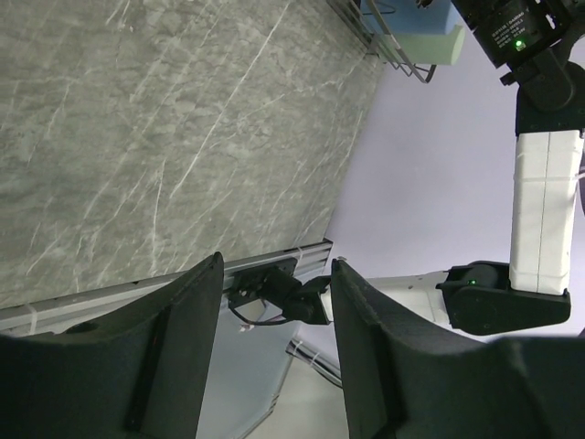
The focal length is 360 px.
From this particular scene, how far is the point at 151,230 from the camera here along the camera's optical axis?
406 millimetres

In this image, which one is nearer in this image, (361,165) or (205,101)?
(205,101)

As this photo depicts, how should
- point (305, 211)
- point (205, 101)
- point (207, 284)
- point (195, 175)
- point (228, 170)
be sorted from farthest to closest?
point (305, 211), point (228, 170), point (195, 175), point (205, 101), point (207, 284)

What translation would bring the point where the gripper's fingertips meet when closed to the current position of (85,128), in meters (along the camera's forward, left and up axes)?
(0.151, 0.169, 0.097)

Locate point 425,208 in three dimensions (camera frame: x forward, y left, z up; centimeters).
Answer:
(80.8, -30.4, 3.1)

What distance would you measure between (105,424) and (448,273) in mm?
502

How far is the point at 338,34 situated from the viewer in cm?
57.0

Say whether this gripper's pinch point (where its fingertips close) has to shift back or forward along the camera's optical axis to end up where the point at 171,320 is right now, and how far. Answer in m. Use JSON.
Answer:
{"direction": "back", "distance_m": 0.062}

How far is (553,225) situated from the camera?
371 millimetres

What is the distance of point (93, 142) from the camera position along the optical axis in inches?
12.24

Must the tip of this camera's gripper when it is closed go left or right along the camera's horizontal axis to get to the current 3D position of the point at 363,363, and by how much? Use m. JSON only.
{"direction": "right", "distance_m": 0.023}

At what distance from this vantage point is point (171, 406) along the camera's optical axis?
8.8 cm

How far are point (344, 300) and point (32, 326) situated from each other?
34.1cm

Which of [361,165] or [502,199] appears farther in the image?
[361,165]

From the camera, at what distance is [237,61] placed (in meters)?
0.412

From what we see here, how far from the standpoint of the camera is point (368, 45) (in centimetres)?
66.8

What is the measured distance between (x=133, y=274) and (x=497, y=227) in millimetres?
696

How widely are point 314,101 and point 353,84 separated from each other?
0.136m

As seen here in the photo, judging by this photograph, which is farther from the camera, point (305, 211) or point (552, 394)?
point (305, 211)

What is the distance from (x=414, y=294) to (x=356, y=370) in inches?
16.48

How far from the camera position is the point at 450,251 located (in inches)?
30.98

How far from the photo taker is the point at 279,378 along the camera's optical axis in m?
1.008

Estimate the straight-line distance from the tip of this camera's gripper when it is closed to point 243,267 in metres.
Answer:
0.464

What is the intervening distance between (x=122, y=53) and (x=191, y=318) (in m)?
0.285

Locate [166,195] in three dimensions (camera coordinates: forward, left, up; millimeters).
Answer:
(404, 141, 30)

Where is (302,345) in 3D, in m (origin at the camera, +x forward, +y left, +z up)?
(0.951, -0.029, -0.328)

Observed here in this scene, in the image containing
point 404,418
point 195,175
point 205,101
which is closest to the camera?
point 404,418
